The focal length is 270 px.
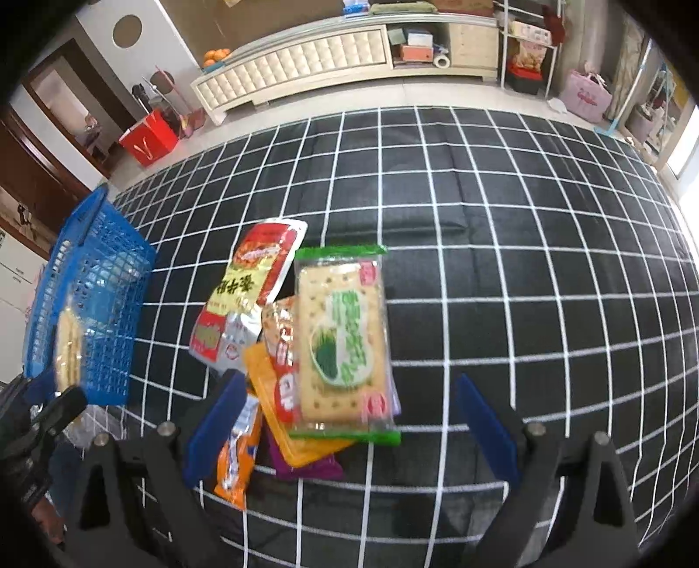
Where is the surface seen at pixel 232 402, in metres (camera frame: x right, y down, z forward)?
(-0.045, 0.041, 0.090)

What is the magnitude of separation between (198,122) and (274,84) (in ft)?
2.563

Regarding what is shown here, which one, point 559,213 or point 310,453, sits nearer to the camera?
point 310,453

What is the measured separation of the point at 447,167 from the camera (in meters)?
0.241

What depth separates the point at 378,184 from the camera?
0.819 feet

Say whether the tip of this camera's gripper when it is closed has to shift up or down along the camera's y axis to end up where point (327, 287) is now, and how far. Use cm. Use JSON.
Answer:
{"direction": "up", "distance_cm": 4.3}

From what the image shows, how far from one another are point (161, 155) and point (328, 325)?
2140 mm

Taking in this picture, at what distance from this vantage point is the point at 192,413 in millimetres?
73

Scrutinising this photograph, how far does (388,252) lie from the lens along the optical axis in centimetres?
21.9

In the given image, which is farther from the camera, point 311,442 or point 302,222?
point 302,222

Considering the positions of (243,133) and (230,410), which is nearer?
(230,410)

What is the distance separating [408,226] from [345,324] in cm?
11.1

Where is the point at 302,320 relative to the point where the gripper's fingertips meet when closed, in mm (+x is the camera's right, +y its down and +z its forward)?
(-32, -21, 43)

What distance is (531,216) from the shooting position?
20.2cm

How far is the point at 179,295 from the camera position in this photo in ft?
0.844

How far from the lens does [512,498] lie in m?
0.041

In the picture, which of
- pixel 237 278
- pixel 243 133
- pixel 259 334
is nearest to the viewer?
pixel 259 334

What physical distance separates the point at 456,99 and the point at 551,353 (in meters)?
1.307

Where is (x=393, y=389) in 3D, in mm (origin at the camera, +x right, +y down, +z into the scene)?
(27, 59, 161)

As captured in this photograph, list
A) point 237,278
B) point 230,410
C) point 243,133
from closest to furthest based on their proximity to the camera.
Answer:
point 230,410 < point 237,278 < point 243,133

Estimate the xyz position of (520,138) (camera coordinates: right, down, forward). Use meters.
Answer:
(0.212, -0.196, 0.239)

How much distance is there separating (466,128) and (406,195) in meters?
0.146

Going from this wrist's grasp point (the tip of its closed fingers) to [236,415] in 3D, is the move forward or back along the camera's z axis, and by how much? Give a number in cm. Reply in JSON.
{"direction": "back", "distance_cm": 3.7}

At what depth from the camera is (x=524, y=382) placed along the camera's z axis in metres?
0.158

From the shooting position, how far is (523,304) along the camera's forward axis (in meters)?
0.178

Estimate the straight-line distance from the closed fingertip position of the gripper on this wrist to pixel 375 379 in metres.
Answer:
0.029

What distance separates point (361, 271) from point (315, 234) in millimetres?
85
